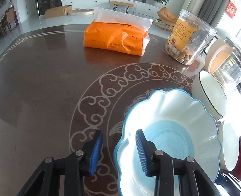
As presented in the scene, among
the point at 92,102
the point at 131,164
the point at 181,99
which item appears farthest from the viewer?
the point at 92,102

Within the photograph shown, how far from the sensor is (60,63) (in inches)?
7.65

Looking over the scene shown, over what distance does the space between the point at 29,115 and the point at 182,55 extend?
1.230ft

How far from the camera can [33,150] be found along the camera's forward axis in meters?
0.105

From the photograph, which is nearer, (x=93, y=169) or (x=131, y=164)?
(x=93, y=169)

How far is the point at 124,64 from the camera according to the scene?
21.7 cm

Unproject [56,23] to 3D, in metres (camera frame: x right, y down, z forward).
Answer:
(-0.260, -0.317, 0.305)

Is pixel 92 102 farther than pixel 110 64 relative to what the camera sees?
No

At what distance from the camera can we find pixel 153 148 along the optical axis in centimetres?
8.1

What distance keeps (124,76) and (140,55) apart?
0.083m

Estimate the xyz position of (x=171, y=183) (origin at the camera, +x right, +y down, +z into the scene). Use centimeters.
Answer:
(3.0, 4.8, 4.2)

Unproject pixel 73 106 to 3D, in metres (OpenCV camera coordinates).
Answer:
(-0.072, 0.013, 0.153)

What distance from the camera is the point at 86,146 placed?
0.083 metres

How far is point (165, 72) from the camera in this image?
23.1cm

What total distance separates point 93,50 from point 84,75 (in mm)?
81

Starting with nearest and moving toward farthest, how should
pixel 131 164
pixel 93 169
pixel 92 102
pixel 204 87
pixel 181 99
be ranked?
pixel 93 169 → pixel 131 164 → pixel 181 99 → pixel 92 102 → pixel 204 87

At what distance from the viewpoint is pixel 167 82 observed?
0.215 meters

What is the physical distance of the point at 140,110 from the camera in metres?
0.116

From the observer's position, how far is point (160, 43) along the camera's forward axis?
0.308m

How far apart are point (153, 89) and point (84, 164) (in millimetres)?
171

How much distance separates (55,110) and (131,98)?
0.127 meters

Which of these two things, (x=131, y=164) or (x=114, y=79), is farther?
(x=114, y=79)

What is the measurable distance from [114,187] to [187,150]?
129mm
